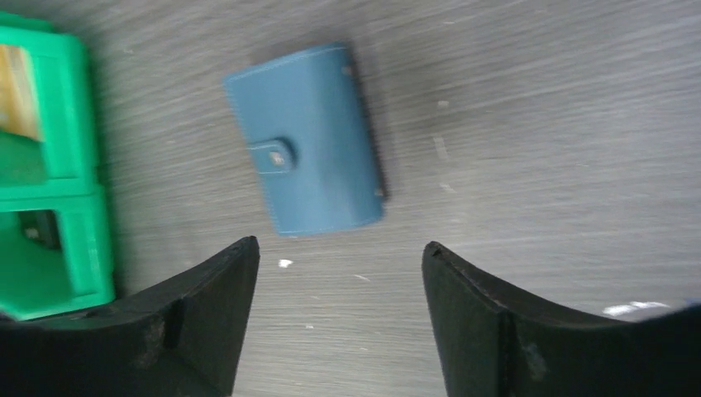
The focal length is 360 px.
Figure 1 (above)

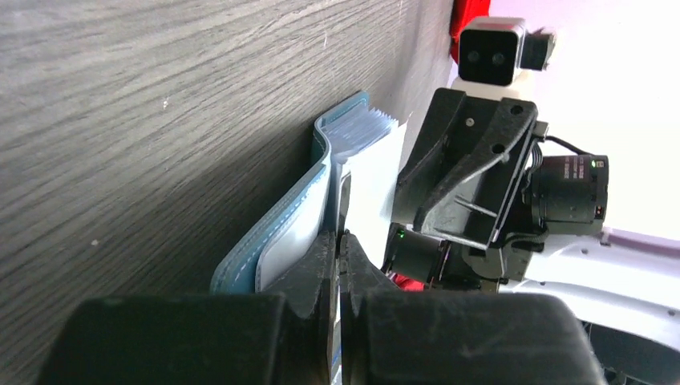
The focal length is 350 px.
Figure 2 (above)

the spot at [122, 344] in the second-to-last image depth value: 5.9cm
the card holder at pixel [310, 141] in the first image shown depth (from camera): 20.1cm
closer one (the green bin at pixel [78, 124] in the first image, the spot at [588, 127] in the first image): the spot at [588, 127] in the first image
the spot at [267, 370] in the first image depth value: 35.0cm
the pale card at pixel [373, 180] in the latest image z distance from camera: 16.6cm
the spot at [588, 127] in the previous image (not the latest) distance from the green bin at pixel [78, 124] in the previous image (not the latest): 33.5cm
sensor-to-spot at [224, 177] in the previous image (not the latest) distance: 27.6cm
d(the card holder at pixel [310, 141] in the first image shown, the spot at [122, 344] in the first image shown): 15.4cm
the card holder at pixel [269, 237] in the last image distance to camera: 10.7cm
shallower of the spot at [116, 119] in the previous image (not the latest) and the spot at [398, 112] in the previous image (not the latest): the spot at [398, 112] in the previous image (not the latest)
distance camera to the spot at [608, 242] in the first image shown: 20.1cm
